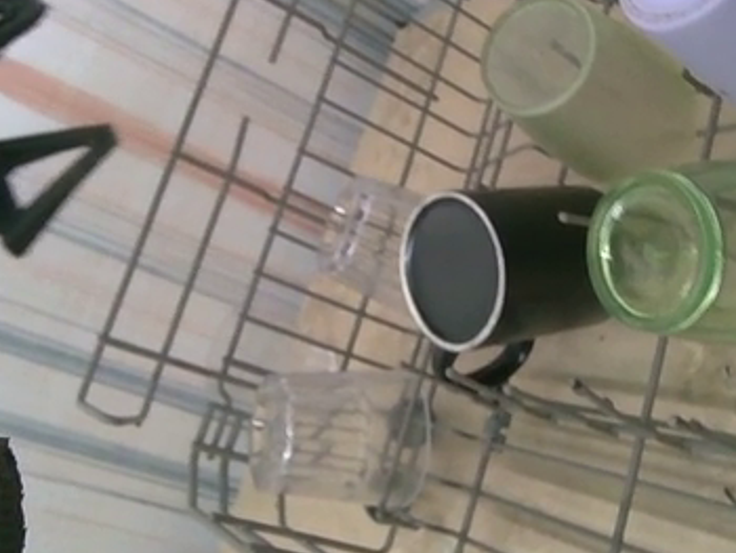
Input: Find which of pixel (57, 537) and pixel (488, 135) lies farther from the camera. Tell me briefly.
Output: For pixel (57, 537) versus pixel (488, 135), the deeper object is pixel (57, 537).
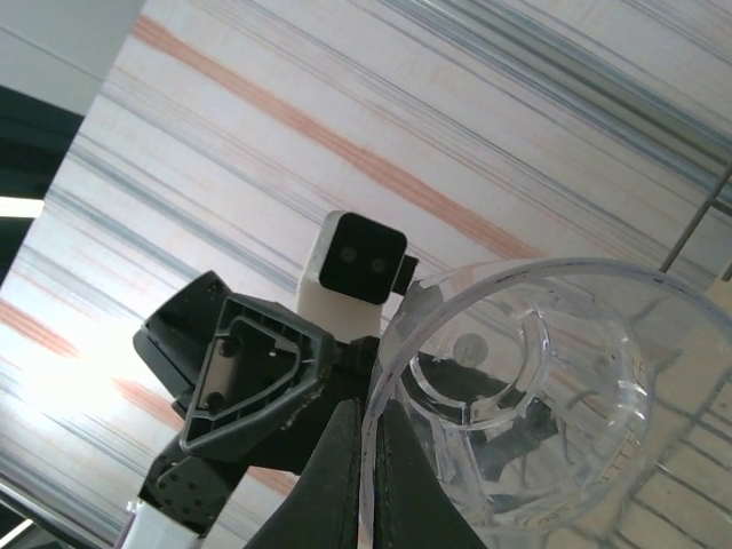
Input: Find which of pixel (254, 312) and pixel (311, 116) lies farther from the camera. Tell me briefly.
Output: For pixel (254, 312) versus pixel (311, 116), the deeper object is pixel (311, 116).
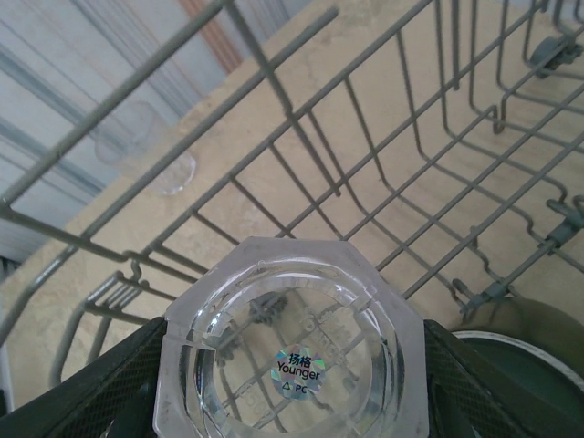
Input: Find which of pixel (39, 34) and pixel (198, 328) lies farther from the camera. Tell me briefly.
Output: For pixel (39, 34) versus pixel (198, 328), the deeper object is pixel (39, 34).
